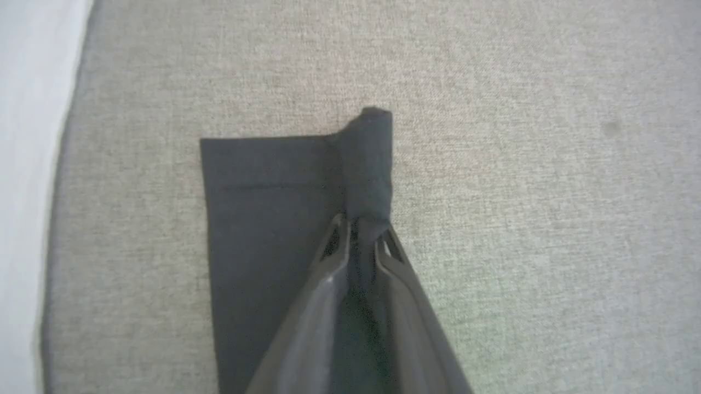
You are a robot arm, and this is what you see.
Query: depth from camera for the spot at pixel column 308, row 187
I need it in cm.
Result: 10.0 cm
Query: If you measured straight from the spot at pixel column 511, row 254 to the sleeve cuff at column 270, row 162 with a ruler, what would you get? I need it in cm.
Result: 10.2 cm
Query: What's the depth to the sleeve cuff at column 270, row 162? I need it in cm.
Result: 10.0 cm
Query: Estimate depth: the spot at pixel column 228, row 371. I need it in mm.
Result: 86 mm
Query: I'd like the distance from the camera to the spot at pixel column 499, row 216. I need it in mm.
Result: 110 mm
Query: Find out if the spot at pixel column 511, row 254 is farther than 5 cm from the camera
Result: Yes
